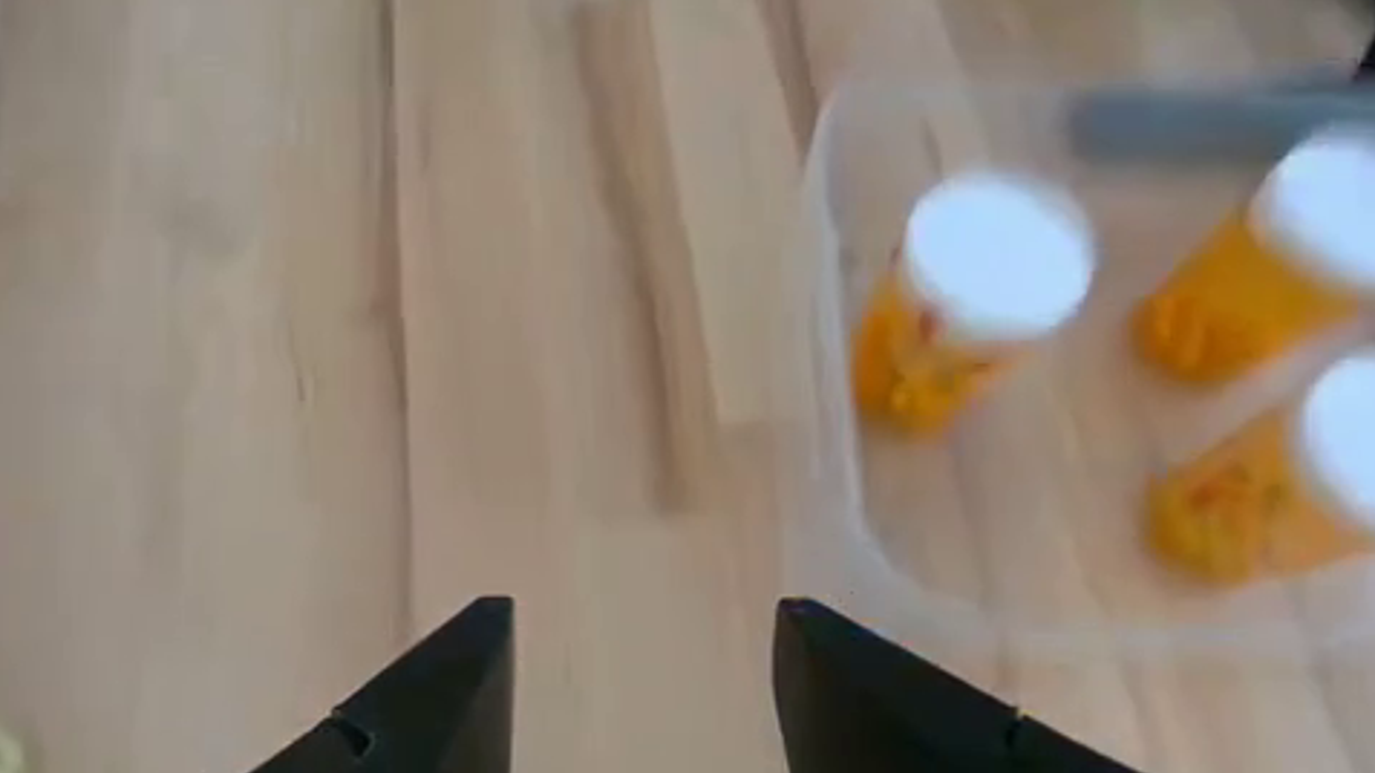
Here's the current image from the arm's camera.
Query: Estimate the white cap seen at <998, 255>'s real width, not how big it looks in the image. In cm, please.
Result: I'd put it at 4.7 centimeters.
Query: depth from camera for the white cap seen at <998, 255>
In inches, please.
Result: It's about 8.9 inches away.
